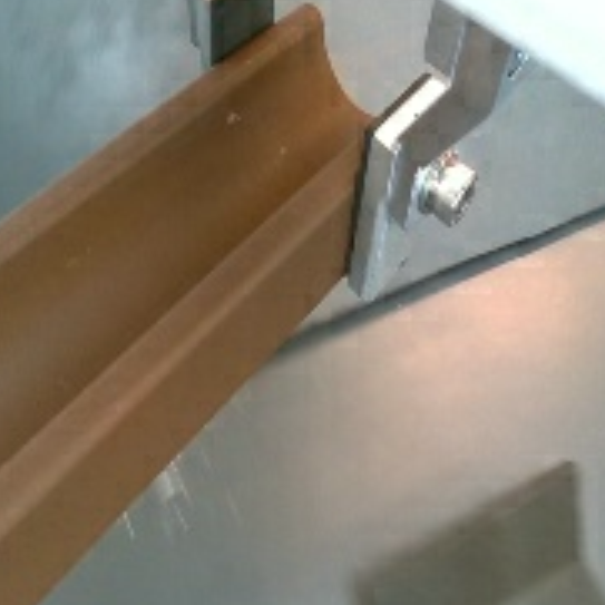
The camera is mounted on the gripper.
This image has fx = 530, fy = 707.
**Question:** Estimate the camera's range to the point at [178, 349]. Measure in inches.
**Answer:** The depth is 4.2 in.

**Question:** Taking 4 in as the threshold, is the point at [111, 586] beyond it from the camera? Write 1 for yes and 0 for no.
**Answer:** 1

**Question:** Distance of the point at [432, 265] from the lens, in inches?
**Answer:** Close to 14.1 in.

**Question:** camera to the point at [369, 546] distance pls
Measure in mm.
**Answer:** 277 mm from the camera.

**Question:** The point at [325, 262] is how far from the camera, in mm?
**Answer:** It's roughly 131 mm from the lens.

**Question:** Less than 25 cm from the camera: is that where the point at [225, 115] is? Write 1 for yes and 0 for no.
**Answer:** 1

